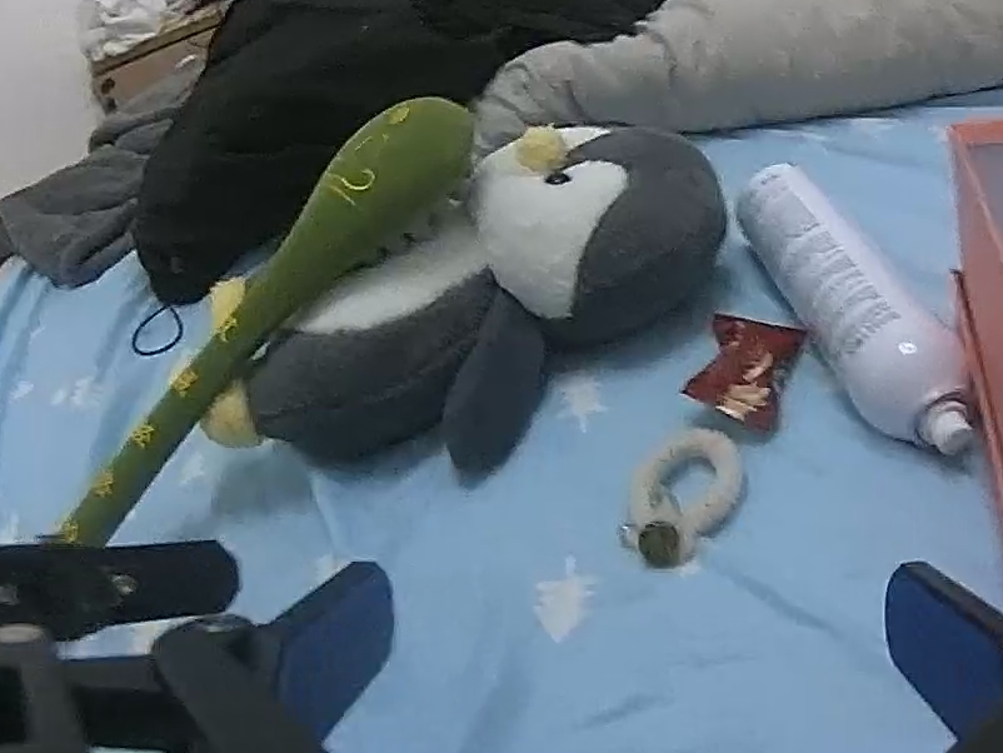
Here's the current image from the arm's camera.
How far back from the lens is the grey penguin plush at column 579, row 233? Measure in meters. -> 0.491 meters
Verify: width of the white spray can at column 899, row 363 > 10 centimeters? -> No
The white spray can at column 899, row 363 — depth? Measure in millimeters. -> 415 millimeters
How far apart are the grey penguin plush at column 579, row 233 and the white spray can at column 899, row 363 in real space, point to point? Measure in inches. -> 7.2 inches
